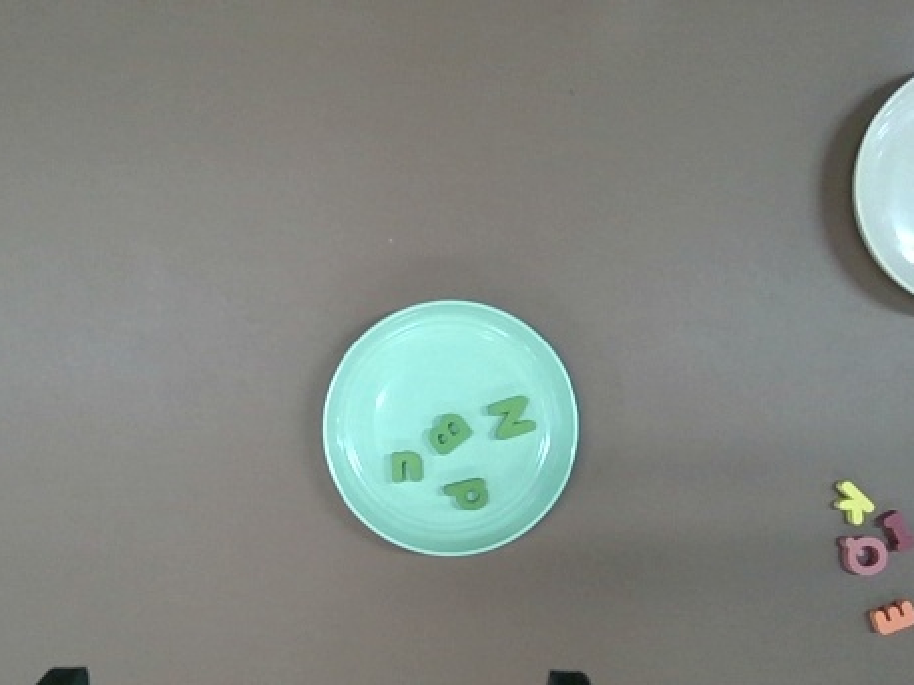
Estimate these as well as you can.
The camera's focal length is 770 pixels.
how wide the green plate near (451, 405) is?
20.0 cm
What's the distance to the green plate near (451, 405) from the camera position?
62.3 cm
